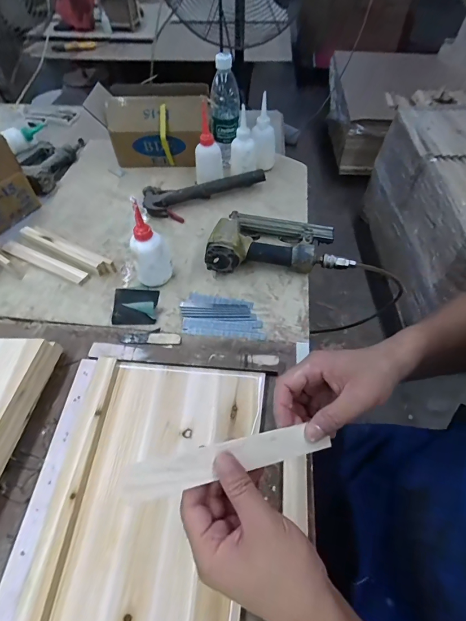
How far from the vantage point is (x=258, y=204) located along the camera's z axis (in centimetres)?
73.7

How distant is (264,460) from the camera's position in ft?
1.008

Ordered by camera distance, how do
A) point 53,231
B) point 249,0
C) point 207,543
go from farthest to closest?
point 249,0 > point 53,231 > point 207,543

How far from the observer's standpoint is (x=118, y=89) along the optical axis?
0.792 metres

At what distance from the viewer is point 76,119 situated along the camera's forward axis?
101.5cm

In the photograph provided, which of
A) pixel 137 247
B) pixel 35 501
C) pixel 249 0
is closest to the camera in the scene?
pixel 35 501

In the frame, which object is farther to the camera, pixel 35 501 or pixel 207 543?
pixel 35 501

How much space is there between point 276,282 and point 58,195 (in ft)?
1.744

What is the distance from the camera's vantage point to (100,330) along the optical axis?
1.788ft

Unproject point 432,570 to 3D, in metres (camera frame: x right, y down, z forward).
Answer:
(0.216, 0.280, 0.358)

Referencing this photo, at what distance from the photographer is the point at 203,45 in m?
1.208

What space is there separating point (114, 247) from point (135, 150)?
29.4 cm

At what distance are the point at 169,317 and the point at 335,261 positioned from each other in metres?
0.307

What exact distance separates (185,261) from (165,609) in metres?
0.502

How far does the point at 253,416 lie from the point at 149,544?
0.184 meters

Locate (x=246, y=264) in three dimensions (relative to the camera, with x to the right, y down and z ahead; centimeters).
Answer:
(2.6, -8.8, 62.6)

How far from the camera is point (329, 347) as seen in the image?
130.0 cm

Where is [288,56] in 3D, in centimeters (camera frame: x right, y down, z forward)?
(23.8, -109.9, 143.4)

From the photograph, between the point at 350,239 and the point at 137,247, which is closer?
the point at 137,247

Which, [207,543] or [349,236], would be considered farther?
[349,236]

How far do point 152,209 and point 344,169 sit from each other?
1.449m

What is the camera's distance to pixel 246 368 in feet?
1.580

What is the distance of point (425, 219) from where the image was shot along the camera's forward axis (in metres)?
1.063
